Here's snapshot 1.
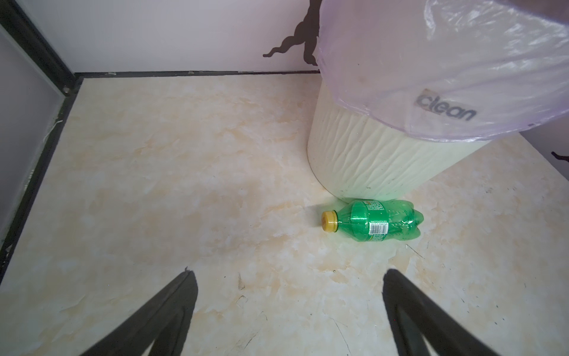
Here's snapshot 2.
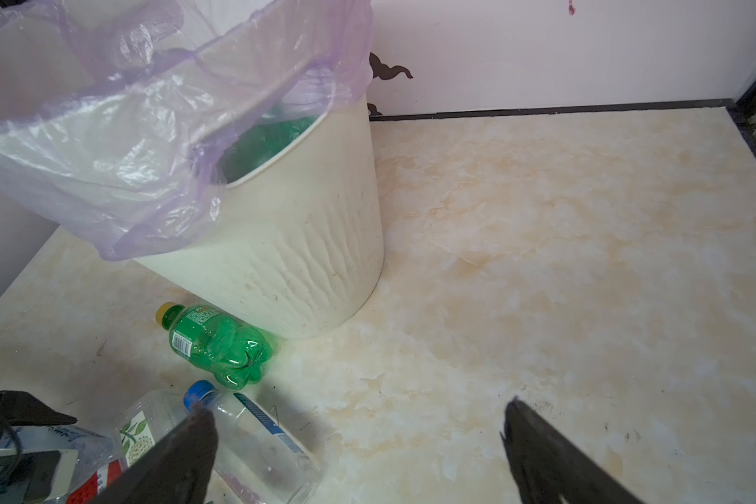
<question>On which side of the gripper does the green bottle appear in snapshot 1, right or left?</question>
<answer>right</answer>
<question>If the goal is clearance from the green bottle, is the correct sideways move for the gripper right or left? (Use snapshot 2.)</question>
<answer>right</answer>
